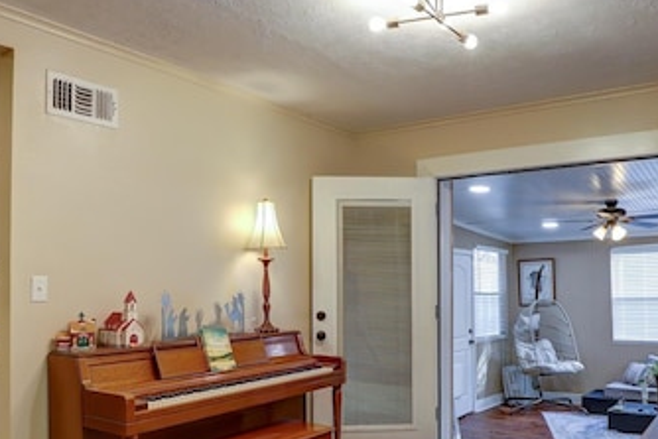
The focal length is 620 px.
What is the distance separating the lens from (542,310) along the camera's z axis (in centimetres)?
853

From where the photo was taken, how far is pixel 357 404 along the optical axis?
431 centimetres

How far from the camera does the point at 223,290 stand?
3735mm

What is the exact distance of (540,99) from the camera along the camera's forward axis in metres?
3.99

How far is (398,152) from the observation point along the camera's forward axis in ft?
15.6

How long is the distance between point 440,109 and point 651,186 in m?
2.33

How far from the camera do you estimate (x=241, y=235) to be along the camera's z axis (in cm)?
387

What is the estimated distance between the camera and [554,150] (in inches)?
156

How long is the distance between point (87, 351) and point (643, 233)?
288 inches

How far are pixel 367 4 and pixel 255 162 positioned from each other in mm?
1536

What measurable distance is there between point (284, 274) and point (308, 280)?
266 millimetres

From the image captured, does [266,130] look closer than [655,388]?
Yes

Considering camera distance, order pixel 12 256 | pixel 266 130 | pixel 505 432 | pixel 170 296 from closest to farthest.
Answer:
pixel 12 256 < pixel 170 296 < pixel 266 130 < pixel 505 432

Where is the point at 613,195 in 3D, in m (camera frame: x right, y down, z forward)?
(2.72, -0.22, 5.72)

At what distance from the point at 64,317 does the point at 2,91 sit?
104cm

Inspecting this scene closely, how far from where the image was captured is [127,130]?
130 inches

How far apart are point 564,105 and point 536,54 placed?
0.85 meters

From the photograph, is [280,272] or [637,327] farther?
[637,327]

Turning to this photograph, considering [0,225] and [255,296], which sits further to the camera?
[255,296]

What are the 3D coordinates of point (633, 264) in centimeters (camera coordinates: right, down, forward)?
(414, 62, 803)

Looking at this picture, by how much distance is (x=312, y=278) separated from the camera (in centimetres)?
439

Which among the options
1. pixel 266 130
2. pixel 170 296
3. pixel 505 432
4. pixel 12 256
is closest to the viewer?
pixel 12 256

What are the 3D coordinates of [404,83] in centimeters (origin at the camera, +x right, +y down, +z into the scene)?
(47, -80, 377)
